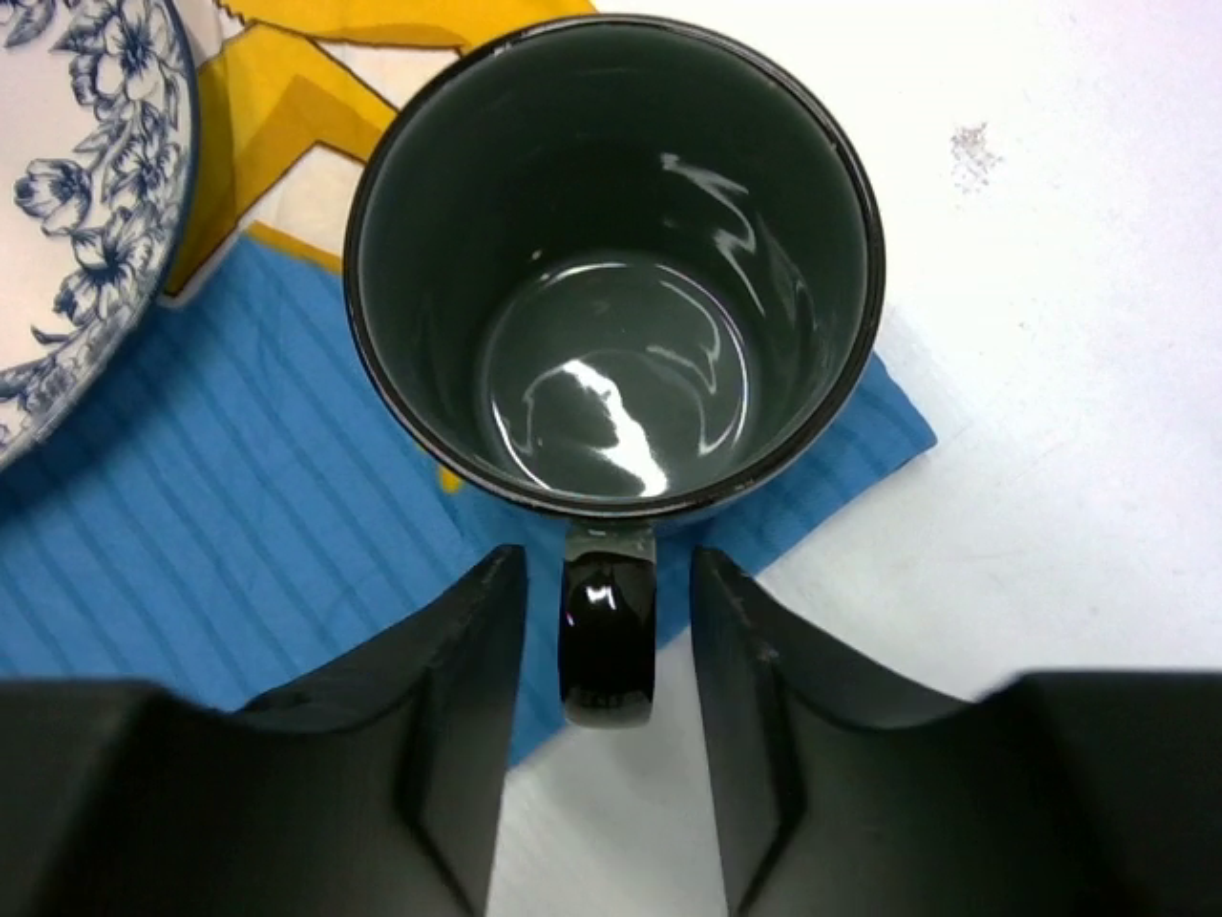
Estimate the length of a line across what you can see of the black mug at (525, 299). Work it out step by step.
Actual size ≈ 8.3 cm
Endpoints: (358, 195), (787, 463)
Apparent size = √((787 − 358)² + (463 − 195)²) = 506 px
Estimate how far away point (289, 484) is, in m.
0.199
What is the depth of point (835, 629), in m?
0.193
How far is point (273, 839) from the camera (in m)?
0.049
